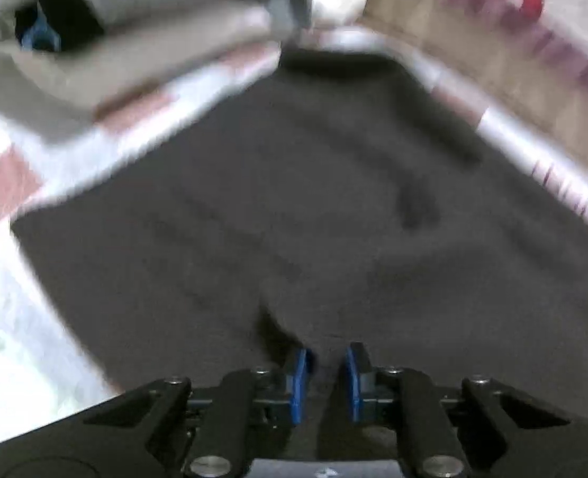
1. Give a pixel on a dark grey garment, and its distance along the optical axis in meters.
(299, 207), 0.25 metres
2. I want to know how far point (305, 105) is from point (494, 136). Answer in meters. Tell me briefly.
Straight-line distance, point (305, 105) to point (494, 136): 0.22 metres.
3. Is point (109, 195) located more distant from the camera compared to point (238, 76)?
nope
